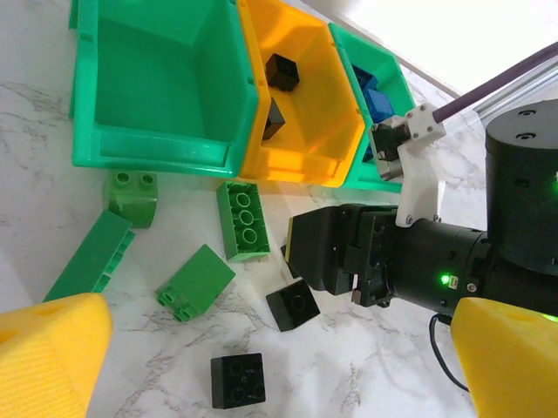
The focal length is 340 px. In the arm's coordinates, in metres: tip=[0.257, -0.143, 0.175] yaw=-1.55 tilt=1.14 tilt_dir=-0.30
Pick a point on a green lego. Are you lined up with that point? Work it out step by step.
Green lego: pixel (200, 280)
Going straight down, the gripper lands at: (133, 359)
Error right in the picture ~ 0.025 m
Error up in the picture ~ 0.048 m
Picture right, in the arm's axes = (cos(yaw), sin(yaw)) = (cos(-1.55), sin(-1.55)) = (0.021, -1.000)
Picture up, in the arm's axes = (-sin(yaw), cos(yaw)) = (1.000, 0.021)
Move = error right * picture right + error up * picture up = 0.025 * (0.021, -1.000) + 0.048 * (1.000, 0.021) = (0.049, -0.024) m
New position = tip + move = (0.257, -0.143) + (0.049, -0.024) = (0.306, -0.167) m
Distance to move = sqrt(0.049**2 + (-0.024)**2) = 0.055 m
Lined up (within 0.02 m)? 0.055 >= 0.02, so no
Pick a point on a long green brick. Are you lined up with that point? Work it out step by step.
Long green brick: pixel (99, 254)
Going straight down, the gripper lands at: (133, 359)
Error right in the picture ~ -0.039 m
Error up in the picture ~ 0.052 m
Picture right, in the arm's axes = (cos(yaw), sin(yaw)) = (cos(-1.55), sin(-1.55)) = (0.021, -1.000)
Picture up, in the arm's axes = (-sin(yaw), cos(yaw)) = (1.000, 0.021)
Move = error right * picture right + error up * picture up = -0.039 * (0.021, -1.000) + 0.052 * (1.000, 0.021) = (0.051, 0.040) m
New position = tip + move = (0.257, -0.143) + (0.051, 0.040) = (0.308, -0.103) m
Distance to move = sqrt(0.051**2 + 0.040**2) = 0.065 m
Lined up (within 0.02 m)? 0.065 >= 0.02, so no
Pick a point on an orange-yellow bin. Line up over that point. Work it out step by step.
Orange-yellow bin: pixel (337, 122)
Going straight down, the gripper lands at: (133, 359)
Error right in the picture ~ 0.140 m
Error up in the picture ~ 0.230 m
Picture right, in the arm's axes = (cos(yaw), sin(yaw)) = (cos(-1.55), sin(-1.55)) = (0.021, -1.000)
Picture up, in the arm's axes = (-sin(yaw), cos(yaw)) = (1.000, 0.021)
Move = error right * picture right + error up * picture up = 0.140 * (0.021, -1.000) + 0.230 * (1.000, 0.021) = (0.233, -0.135) m
New position = tip + move = (0.257, -0.143) + (0.233, -0.135) = (0.490, -0.278) m
Distance to move = sqrt(0.233**2 + (-0.135)**2) = 0.269 m
Already lined up (within 0.02 m)? 0.269 >= 0.02, so no
